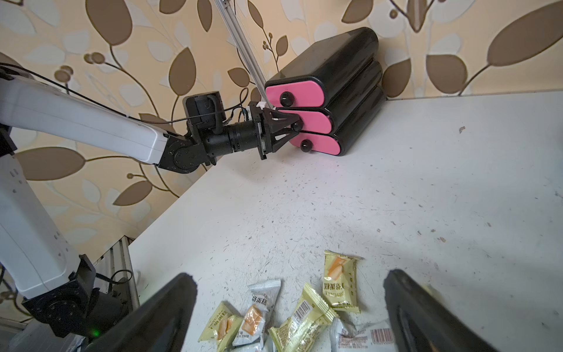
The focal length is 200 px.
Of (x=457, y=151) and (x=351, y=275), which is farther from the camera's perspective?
(x=457, y=151)

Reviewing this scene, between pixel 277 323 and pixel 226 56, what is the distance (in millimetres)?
812

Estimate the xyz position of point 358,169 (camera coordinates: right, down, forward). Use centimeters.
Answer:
(15.0, -0.6, 40.5)

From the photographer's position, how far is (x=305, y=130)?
46.0cm

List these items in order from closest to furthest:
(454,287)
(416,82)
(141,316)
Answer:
(141,316), (454,287), (416,82)

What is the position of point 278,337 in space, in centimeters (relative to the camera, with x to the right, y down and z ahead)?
(-0.8, 19.1, 24.6)

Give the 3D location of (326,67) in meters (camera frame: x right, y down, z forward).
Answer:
(0.078, -0.185, 0.370)

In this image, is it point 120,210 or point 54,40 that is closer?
point 54,40

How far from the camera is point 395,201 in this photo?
1.062 feet

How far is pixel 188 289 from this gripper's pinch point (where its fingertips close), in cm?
4.9

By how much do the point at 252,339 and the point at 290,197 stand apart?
24.2cm

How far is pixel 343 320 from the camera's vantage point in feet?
0.802

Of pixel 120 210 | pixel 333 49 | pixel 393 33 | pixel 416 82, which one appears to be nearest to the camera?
pixel 333 49

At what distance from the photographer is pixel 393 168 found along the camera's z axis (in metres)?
0.369

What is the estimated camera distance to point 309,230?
0.357 m

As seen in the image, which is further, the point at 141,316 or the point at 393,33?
the point at 393,33

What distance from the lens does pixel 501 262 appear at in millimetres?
218

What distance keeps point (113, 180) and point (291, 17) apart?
71.2 cm

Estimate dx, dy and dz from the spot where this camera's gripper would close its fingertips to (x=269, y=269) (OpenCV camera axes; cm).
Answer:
(-2.8, 10.5, 24.4)

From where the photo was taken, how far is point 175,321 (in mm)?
87

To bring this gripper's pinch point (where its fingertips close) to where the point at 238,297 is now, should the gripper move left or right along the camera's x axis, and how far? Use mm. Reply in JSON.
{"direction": "left", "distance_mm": 78}

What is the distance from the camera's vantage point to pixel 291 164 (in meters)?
0.522

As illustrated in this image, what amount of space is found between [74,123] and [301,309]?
404 millimetres

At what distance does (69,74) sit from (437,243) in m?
0.853

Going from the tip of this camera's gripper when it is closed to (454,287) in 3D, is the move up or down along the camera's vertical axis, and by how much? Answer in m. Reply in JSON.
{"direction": "down", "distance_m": 0.070}

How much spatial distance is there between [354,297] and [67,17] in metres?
0.834

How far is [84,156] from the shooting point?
1.812 feet
